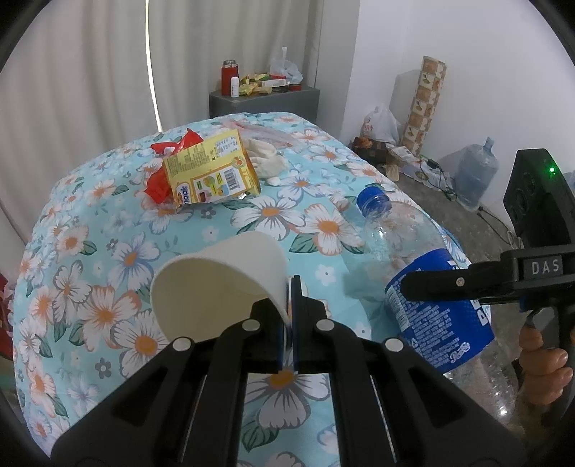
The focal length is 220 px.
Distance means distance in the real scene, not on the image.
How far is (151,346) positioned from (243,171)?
0.195 metres

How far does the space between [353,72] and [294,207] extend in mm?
1229

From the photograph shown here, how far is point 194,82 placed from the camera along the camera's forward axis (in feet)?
2.730

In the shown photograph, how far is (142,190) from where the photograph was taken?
0.253m

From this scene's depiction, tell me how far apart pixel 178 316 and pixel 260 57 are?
143.8cm

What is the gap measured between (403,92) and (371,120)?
17.01 inches

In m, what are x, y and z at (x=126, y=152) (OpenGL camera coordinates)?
(-0.329, 0.155, -0.336)

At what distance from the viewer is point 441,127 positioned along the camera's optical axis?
1167mm

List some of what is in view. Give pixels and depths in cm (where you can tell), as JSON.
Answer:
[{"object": "yellow packet", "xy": [212, 172], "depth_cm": 23.3}, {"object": "turquoise white-flowered cloth", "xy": [108, 252], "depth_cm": 18.0}, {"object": "white paper cup", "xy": [216, 284]}]

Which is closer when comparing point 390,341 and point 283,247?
point 390,341

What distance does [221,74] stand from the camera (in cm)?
88.2

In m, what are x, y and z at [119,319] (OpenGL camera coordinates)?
(-0.145, -0.078, -0.135)

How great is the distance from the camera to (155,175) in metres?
0.248

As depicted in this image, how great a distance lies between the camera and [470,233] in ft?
3.092

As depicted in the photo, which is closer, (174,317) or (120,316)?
(174,317)

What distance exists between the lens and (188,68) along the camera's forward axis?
761 millimetres

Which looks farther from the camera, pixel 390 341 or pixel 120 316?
pixel 120 316

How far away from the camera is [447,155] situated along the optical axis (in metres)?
1.235
